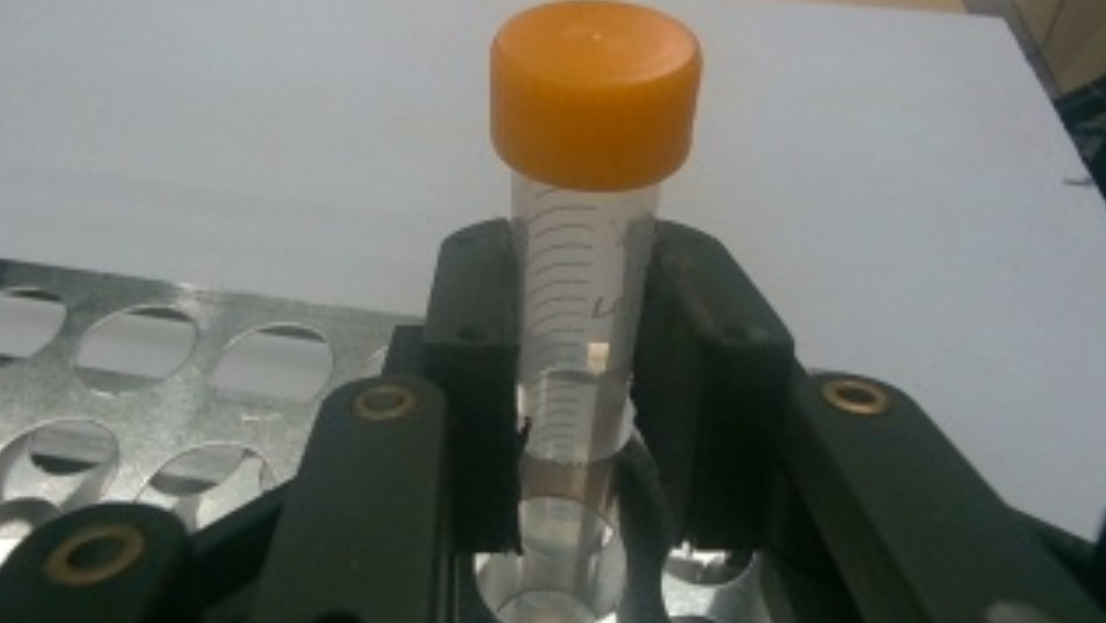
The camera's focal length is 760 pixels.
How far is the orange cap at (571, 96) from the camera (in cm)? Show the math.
Real size ≈ 1.9 cm
Edges: (491, 96), (694, 96)
Size in pixels = 694 − 491 = 203 px
Depth = focal length × real size / size in pixels = 760 × 1.9 / 203 = 7.1 cm
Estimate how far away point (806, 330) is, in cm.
22.1
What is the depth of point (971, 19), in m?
0.352
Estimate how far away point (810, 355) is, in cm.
21.5
